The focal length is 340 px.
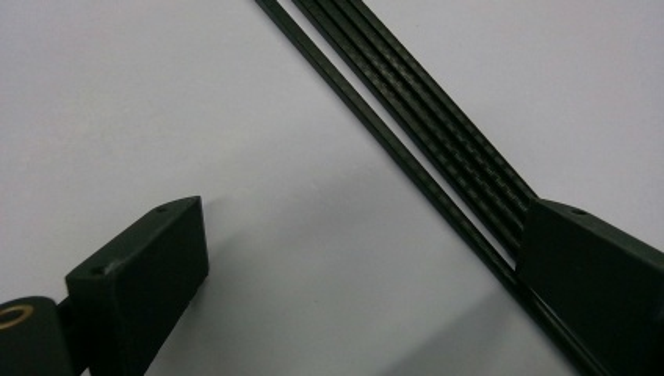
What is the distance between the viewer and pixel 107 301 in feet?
0.182

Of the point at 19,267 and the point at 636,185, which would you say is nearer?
the point at 19,267

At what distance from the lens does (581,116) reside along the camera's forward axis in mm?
130

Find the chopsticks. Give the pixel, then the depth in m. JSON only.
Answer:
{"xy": [415, 133], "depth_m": 0.119}

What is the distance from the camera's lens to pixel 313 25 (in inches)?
5.51

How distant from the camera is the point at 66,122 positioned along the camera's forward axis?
11.8 cm

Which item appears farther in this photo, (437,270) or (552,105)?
(552,105)

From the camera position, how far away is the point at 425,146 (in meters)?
0.119

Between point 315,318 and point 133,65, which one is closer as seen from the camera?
point 315,318

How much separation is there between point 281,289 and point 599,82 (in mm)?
148

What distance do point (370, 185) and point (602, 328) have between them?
6.9 centimetres

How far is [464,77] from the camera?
0.134 meters

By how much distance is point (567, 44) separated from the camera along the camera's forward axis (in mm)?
144

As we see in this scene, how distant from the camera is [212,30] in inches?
5.38

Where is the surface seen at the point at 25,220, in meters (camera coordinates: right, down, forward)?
(-0.095, 0.010, 0.104)

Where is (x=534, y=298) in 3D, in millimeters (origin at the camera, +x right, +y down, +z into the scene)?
(58, 31, 96)

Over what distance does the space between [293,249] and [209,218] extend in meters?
0.029

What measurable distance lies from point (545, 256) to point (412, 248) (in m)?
0.037
